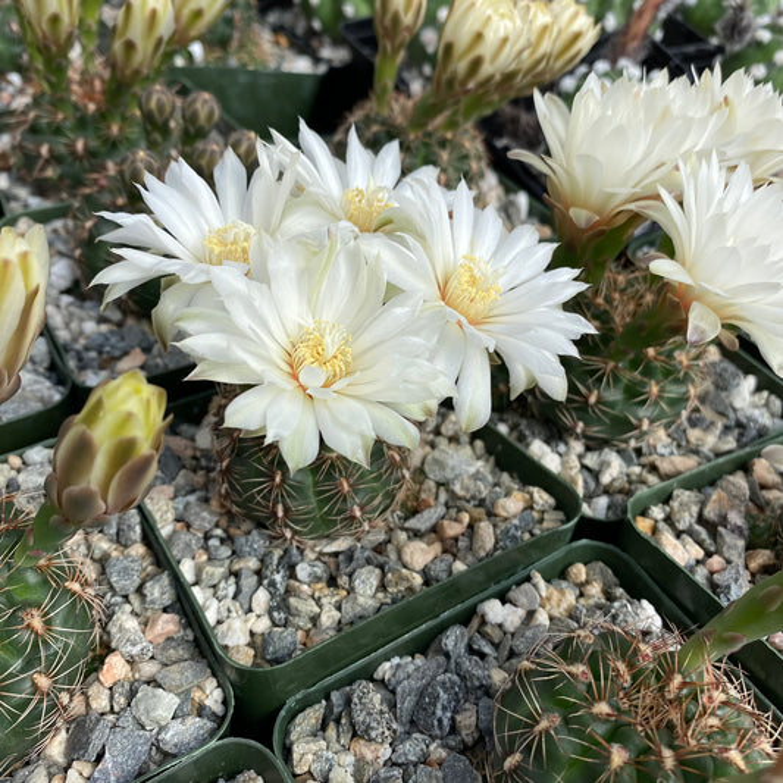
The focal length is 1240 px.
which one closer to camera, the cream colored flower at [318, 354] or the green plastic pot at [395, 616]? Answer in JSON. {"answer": "cream colored flower"}
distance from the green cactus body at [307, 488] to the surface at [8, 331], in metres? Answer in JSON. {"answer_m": 0.080}
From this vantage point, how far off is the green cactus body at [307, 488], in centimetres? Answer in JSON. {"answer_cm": 28.0}
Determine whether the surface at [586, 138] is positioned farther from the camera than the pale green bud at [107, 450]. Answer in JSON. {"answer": true}
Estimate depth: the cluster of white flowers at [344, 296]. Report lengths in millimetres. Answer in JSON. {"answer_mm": 251}
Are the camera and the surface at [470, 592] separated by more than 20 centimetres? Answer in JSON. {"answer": true}
